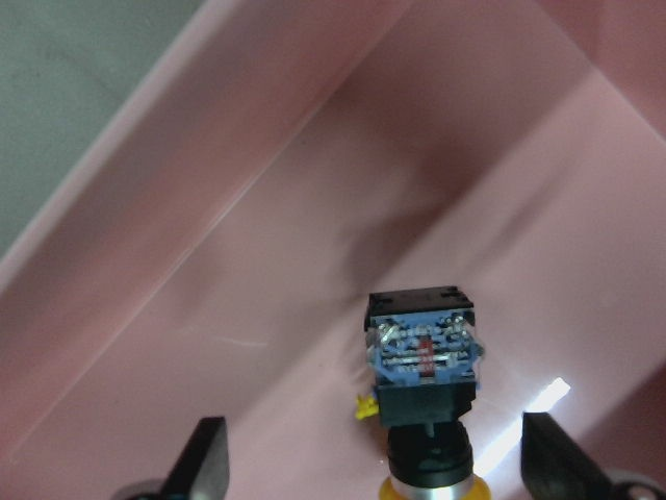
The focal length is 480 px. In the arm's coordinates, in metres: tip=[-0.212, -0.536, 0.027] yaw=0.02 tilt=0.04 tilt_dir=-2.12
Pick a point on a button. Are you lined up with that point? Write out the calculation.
Button: at (421, 391)
Spot straight below the gripper: (369, 414)
Offset right in the picture ≈ 0.016 m
Offset up in the picture ≈ 0.014 m
Picture right, in the arm's axes = (cos(yaw), sin(yaw)) = (cos(0.02), sin(0.02)) = (1.000, 0.020)
Picture up, in the arm's axes = (-sin(yaw), cos(yaw)) = (-0.020, 1.000)
Move = offset right × picture right + offset up × picture up = 0.016 × (1.000, 0.020) + 0.014 × (-0.020, 1.000) = (0.016, 0.014) m
Target = tip + move = (-0.212, -0.536) + (0.016, 0.014) = (-0.196, -0.522) m
Distance to move = √(0.016² + 0.014²) = 0.021 m
Lined up (within 0.02 m)? 0.021 ≥ 0.02, so no
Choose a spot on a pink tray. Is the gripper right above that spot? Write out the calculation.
Pink tray: at (209, 156)
Spot straight below the gripper: (369, 414)
Offset right in the picture ≈ -0.039 m
Offset up in the picture ≈ 0.087 m
Picture right, in the arm's axes = (cos(yaw), sin(yaw)) = (cos(0.02), sin(0.02)) = (1.000, 0.020)
Picture up, in the arm's axes = (-sin(yaw), cos(yaw)) = (-0.020, 1.000)
Move = offset right × picture right + offset up × picture up = -0.039 × (1.000, 0.020) + 0.087 × (-0.020, 1.000) = (-0.041, 0.086) m
Target = tip + move = (-0.212, -0.536) + (-0.041, 0.086) = (-0.253, -0.450) m
Distance to move = √((-0.041)² + 0.086²) = 0.095 m
Lined up (within 0.02 m)? 0.095 ≥ 0.02, so no
